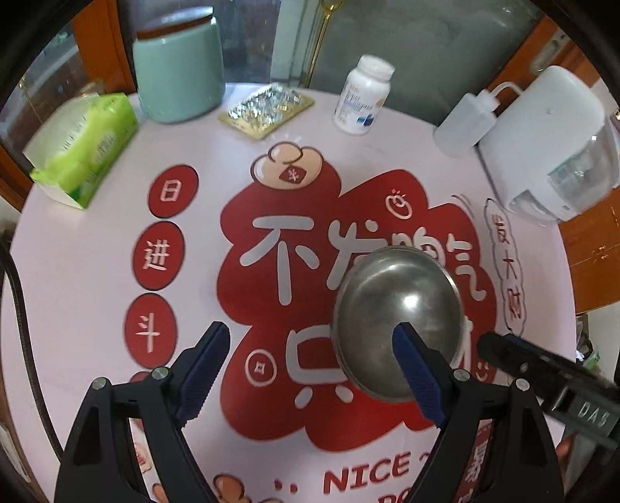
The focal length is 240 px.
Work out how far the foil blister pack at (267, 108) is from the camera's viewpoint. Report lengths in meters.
0.250 m
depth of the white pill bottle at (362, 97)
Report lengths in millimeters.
211 mm
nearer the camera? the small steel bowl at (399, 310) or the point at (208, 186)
the small steel bowl at (399, 310)
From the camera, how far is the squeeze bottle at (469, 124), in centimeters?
24.2 cm
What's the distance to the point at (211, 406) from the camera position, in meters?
0.154 m
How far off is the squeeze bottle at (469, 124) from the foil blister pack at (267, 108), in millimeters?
283 mm
